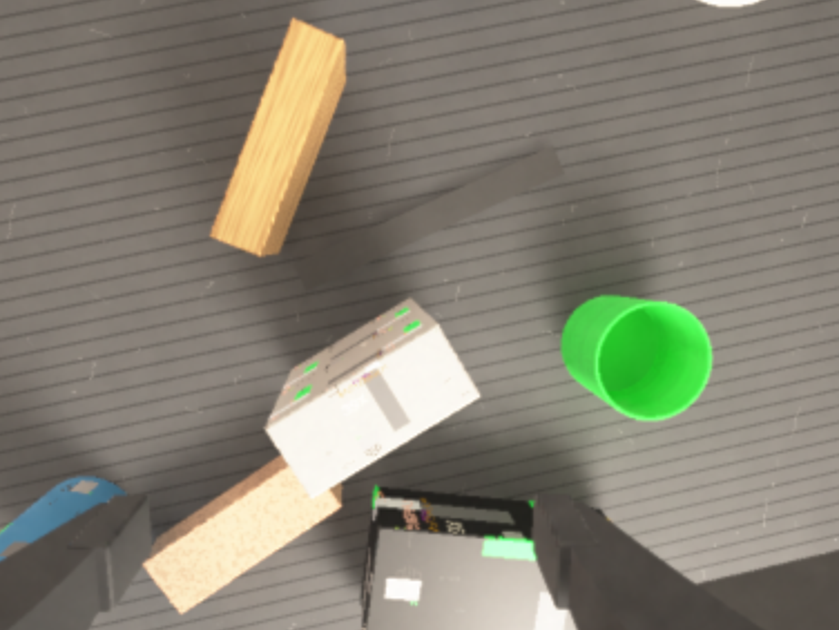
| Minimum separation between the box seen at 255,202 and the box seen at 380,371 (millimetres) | 56mm |
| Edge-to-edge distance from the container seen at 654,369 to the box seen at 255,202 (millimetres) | 156mm |
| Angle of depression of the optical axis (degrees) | 81° |
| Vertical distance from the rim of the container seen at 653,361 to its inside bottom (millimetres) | 47mm |
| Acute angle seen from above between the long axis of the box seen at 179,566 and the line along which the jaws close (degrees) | 34° |
